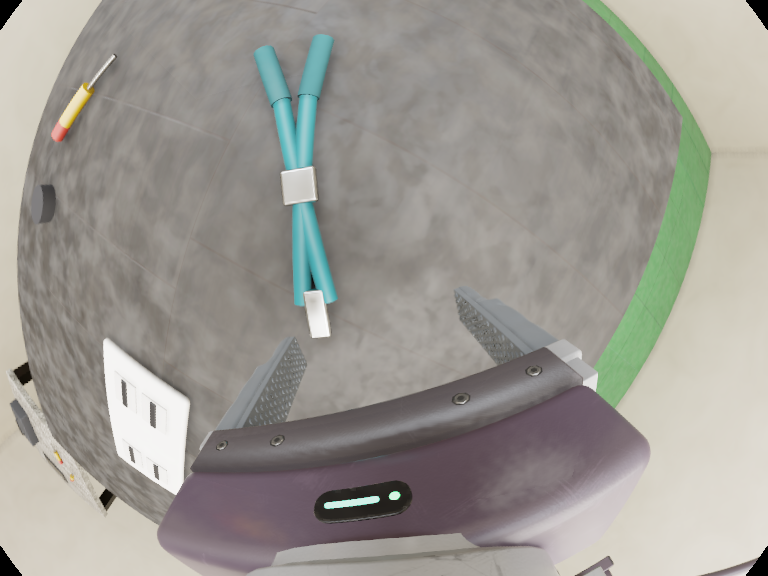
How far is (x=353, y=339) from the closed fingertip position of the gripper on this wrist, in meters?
0.082

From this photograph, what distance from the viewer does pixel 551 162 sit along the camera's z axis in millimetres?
225

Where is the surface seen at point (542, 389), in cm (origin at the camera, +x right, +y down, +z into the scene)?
(3.7, 2.4, 5.5)

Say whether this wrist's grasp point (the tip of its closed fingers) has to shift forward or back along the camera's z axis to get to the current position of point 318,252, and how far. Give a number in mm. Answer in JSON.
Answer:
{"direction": "forward", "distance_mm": 38}

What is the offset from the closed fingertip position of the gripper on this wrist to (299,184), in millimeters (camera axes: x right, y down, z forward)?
(-63, -110, 20)

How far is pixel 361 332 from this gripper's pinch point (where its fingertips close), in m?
0.078

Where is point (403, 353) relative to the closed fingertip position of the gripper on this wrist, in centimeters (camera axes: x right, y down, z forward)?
(2.3, 3.6, 8.2)

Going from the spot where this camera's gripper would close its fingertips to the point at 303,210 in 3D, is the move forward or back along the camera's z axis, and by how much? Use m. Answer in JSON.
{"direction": "forward", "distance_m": 0.028}

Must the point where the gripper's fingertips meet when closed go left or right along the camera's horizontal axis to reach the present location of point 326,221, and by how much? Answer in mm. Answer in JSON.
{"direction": "left", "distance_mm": 45}

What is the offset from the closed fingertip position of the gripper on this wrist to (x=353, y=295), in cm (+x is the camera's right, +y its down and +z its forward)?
(-2.3, -2.1, 6.5)

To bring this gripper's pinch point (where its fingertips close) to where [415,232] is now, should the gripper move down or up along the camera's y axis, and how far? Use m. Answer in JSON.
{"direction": "up", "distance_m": 0.076}

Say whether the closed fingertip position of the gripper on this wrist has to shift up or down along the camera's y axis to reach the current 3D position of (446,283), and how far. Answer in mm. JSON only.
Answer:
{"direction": "up", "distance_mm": 32}

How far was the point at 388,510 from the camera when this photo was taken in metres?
0.037

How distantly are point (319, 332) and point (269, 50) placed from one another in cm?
26.2

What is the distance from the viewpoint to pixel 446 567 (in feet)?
0.072

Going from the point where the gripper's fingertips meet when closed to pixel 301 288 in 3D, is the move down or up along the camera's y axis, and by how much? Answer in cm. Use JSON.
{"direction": "up", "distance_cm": 2.7}

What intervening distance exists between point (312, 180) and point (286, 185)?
0.071 feet

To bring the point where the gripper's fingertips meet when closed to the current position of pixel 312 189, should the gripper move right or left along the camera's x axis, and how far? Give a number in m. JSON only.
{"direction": "left", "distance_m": 0.052}

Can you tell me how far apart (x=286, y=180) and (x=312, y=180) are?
2.2 centimetres

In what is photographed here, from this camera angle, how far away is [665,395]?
995 mm
